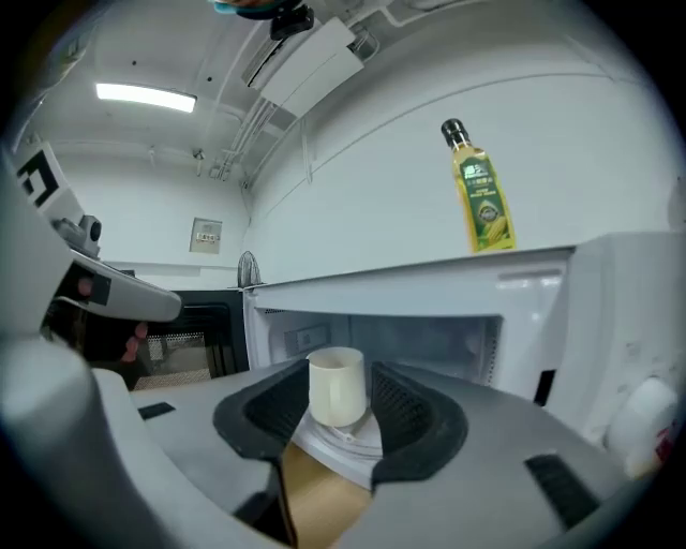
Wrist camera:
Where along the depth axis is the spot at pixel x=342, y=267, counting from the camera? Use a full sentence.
From the lens, the spot at pixel x=342, y=267 is about 41.8 in away.

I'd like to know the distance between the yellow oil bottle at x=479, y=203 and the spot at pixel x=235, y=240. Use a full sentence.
In the real scene, the yellow oil bottle at x=479, y=203 and the spot at pixel x=235, y=240 are separated by 109.3 in, point to point.

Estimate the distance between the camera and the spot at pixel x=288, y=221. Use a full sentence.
The spot at pixel x=288, y=221 is at a depth of 61.0 in.

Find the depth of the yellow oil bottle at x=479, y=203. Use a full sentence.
The yellow oil bottle at x=479, y=203 lies at roughly 5.1 in from the camera.

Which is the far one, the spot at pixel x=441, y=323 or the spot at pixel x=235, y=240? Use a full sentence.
Between the spot at pixel x=441, y=323 and the spot at pixel x=235, y=240, the greater distance from the camera belongs to the spot at pixel x=235, y=240.

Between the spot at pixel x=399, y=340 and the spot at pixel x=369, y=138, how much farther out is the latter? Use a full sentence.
With the spot at pixel x=399, y=340 set to zero depth, the spot at pixel x=369, y=138 sits at 21.7 in.

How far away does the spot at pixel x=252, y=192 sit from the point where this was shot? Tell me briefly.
The spot at pixel x=252, y=192 sits 93.6 in from the camera.

